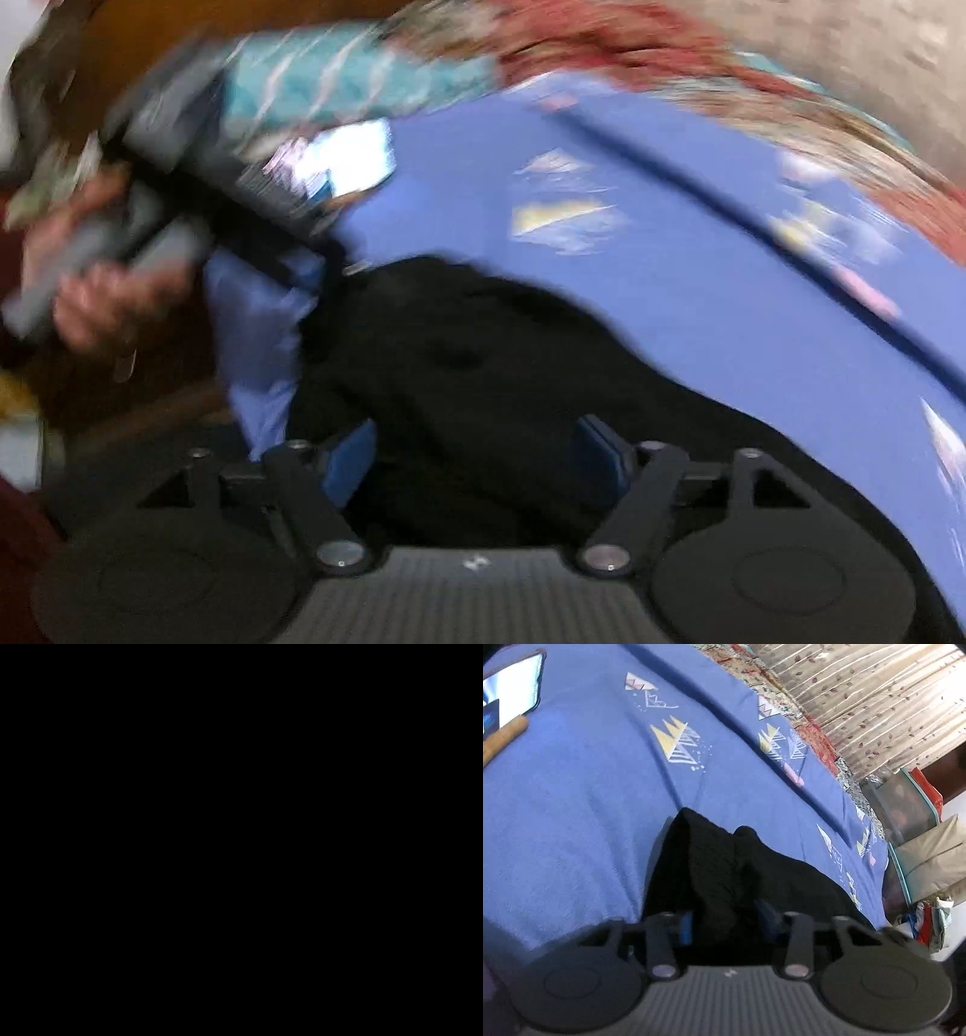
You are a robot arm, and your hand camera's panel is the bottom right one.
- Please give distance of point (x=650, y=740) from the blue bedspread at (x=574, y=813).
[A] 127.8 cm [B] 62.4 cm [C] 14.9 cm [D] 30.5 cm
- C
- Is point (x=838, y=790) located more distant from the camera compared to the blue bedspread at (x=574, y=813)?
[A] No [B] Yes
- B
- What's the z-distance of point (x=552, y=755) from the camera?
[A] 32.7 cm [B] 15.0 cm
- B
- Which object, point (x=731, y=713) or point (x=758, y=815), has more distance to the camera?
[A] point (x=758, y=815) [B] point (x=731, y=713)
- B
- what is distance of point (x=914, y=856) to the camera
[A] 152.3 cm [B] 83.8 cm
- B
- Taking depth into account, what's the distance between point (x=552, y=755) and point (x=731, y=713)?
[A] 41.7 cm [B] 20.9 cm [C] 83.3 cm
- A
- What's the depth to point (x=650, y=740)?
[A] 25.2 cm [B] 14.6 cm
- A
